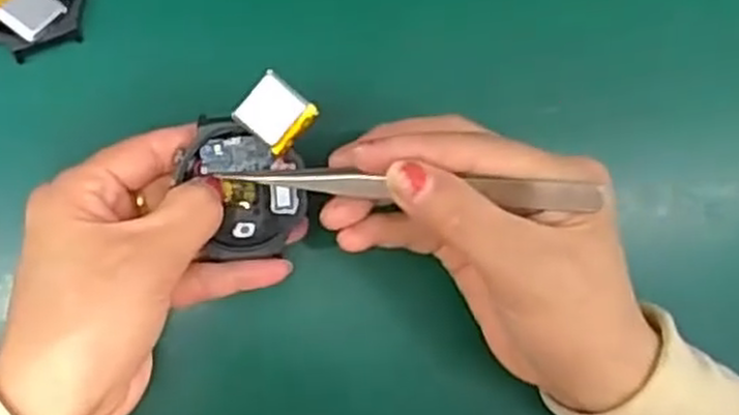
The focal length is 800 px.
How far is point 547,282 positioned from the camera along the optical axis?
0.272 m

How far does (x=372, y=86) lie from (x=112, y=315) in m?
0.164

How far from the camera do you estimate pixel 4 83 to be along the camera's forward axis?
302 millimetres

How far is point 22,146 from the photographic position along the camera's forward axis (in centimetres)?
30.6

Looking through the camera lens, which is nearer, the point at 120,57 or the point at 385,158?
the point at 385,158

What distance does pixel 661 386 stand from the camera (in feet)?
0.948

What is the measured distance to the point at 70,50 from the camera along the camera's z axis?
1.016 ft

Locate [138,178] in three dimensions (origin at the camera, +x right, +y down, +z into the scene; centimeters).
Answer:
(-8.4, -1.1, 27.8)

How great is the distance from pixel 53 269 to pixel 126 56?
112mm

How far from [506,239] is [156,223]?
11.4 cm

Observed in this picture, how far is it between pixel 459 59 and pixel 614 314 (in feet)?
0.444

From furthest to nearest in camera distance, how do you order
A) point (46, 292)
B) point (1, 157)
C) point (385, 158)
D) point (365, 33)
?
point (365, 33) → point (1, 157) → point (385, 158) → point (46, 292)

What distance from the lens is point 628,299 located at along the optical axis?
11.35 inches

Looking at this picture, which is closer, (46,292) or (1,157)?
(46,292)

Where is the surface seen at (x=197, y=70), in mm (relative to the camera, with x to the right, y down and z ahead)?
(-75, -59, 335)

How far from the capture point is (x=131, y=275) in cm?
24.7

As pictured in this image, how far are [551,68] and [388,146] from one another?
0.399 feet

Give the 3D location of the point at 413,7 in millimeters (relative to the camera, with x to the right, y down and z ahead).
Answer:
(18, -88, 358)

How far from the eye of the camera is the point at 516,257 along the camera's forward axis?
26.9cm

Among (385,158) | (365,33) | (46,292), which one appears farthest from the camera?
(365,33)

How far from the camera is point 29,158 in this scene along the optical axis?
30.8 cm

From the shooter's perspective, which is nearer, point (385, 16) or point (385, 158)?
point (385, 158)

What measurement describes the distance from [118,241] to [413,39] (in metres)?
0.171
